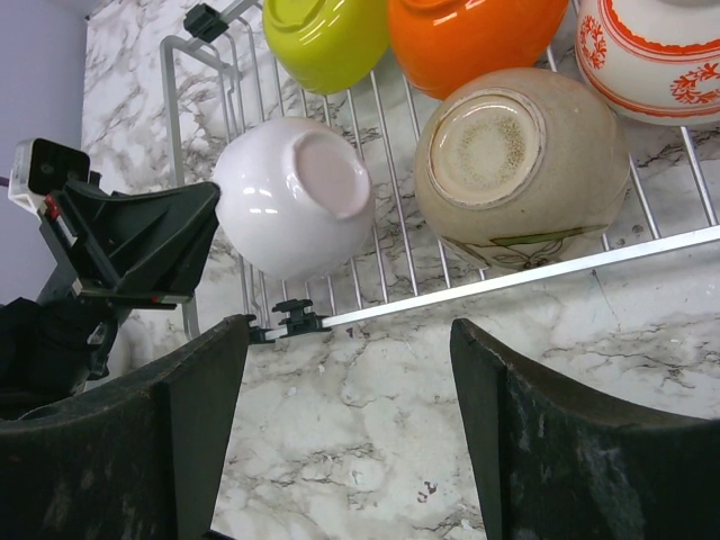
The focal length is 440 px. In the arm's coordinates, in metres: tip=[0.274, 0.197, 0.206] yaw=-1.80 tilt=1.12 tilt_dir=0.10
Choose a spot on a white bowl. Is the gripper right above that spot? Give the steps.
White bowl: at (296, 207)
Spot straight below the gripper: (512, 333)
Offset right in the picture ≈ -0.082 m
Offset up in the picture ≈ 0.072 m
Picture right, in the arm's axes = (cos(yaw), sin(yaw)) = (cos(-1.80), sin(-1.80)) = (-0.227, -0.974)
Picture up, in the arm's axes = (-sin(yaw), cos(yaw)) = (0.974, -0.227)
Move = offset right × picture right + offset up × picture up = -0.082 × (-0.227, -0.974) + 0.072 × (0.974, -0.227) = (0.089, 0.064) m
Target = tip + move = (0.274, 0.197) + (0.089, 0.064) = (0.363, 0.261) m
Length of the move = √(0.089² + 0.064²) = 0.110 m
Lined up (within 0.02 m)? 0.110 ≥ 0.02, so no
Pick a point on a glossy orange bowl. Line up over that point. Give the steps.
Glossy orange bowl: at (448, 42)
Spot straight below the gripper: (512, 333)
Offset right in the picture ≈ 0.002 m
Offset up in the picture ≈ 0.165 m
Picture right, in the arm's axes = (cos(yaw), sin(yaw)) = (cos(-1.80), sin(-1.80)) = (-0.227, -0.974)
Picture up, in the arm's axes = (-sin(yaw), cos(yaw)) = (0.974, -0.227)
Move = offset right × picture right + offset up × picture up = 0.002 × (-0.227, -0.974) + 0.165 × (0.974, -0.227) = (0.160, -0.039) m
Target = tip + move = (0.274, 0.197) + (0.160, -0.039) = (0.434, 0.158) m
Length of the move = √(0.160² + (-0.039)²) = 0.165 m
Lined up to begin with (within 0.02 m)? 0.165 ≥ 0.02, so no
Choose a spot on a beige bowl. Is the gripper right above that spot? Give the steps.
Beige bowl: at (523, 165)
Spot straight below the gripper: (512, 333)
Offset right in the picture ≈ 0.042 m
Offset up in the picture ≈ 0.075 m
Picture right, in the arm's axes = (cos(yaw), sin(yaw)) = (cos(-1.80), sin(-1.80)) = (-0.227, -0.974)
Picture up, in the arm's axes = (-sin(yaw), cos(yaw)) = (0.974, -0.227)
Move = offset right × picture right + offset up × picture up = 0.042 × (-0.227, -0.974) + 0.075 × (0.974, -0.227) = (0.064, -0.058) m
Target = tip + move = (0.274, 0.197) + (0.064, -0.058) = (0.338, 0.139) m
Length of the move = √(0.064² + (-0.058)²) = 0.086 m
Lined up (within 0.02 m)? 0.086 ≥ 0.02, so no
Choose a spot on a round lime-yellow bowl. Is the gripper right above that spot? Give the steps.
Round lime-yellow bowl: at (329, 42)
Spot straight below the gripper: (512, 333)
Offset right in the picture ≈ -0.086 m
Offset up in the picture ≈ 0.202 m
Picture right, in the arm's axes = (cos(yaw), sin(yaw)) = (cos(-1.80), sin(-1.80)) = (-0.227, -0.974)
Picture up, in the arm's axes = (-sin(yaw), cos(yaw)) = (0.974, -0.227)
Move = offset right × picture right + offset up × picture up = -0.086 × (-0.227, -0.974) + 0.202 × (0.974, -0.227) = (0.216, 0.038) m
Target = tip + move = (0.274, 0.197) + (0.216, 0.038) = (0.490, 0.235) m
Length of the move = √(0.216² + 0.038²) = 0.219 m
Lined up (within 0.02 m)? 0.219 ≥ 0.02, so no
